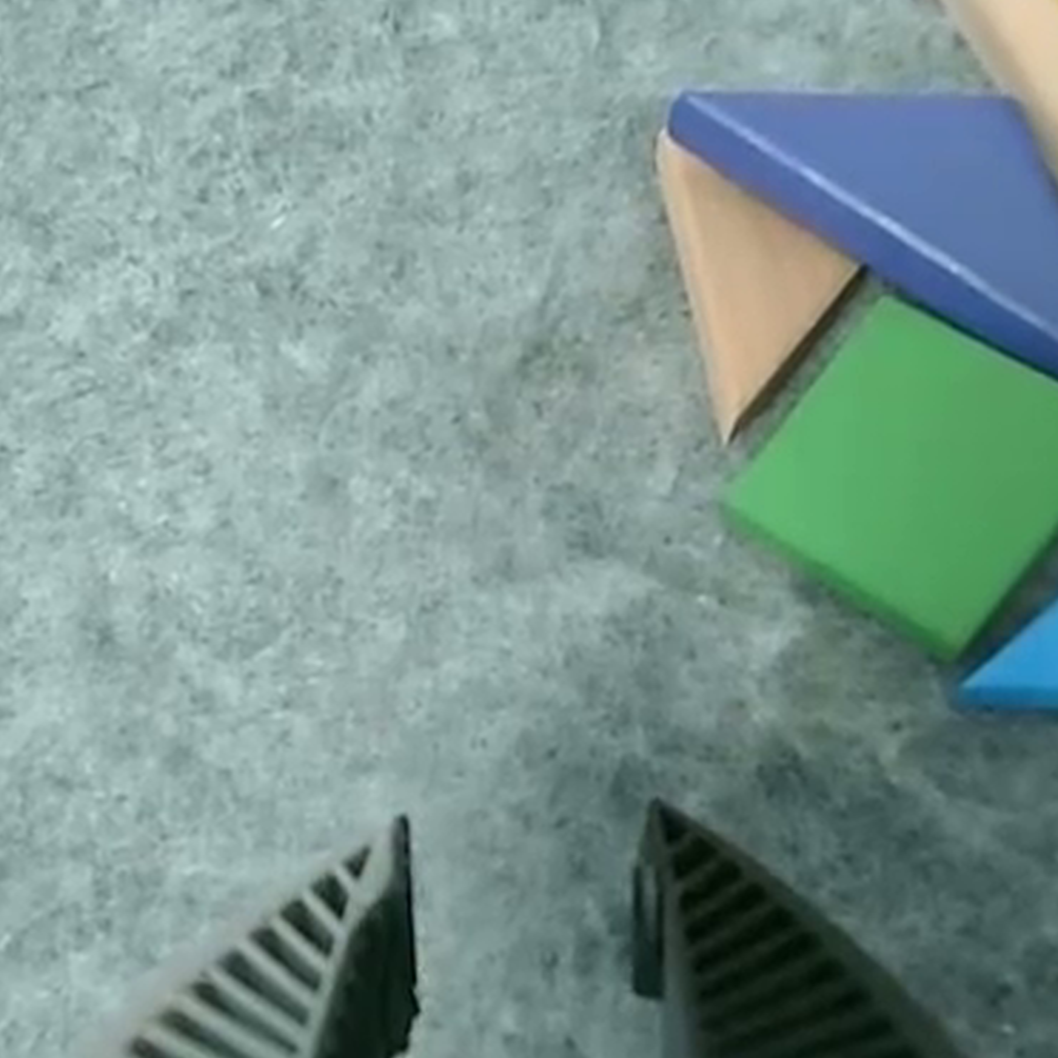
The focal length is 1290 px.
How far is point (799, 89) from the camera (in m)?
0.178
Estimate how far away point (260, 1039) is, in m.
0.094
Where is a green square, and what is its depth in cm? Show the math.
Position in the image: (928, 469)
Edges: (808, 384), (1045, 548)
Span in pixels = √((1045 − 808)² + (548 − 384)²) = 288 px
Real span ≈ 3.3 cm
Distance from the camera = focal length × real span / span in pixels = 1290 × 3.3 / 288 = 14.8 cm
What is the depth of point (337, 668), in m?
0.167
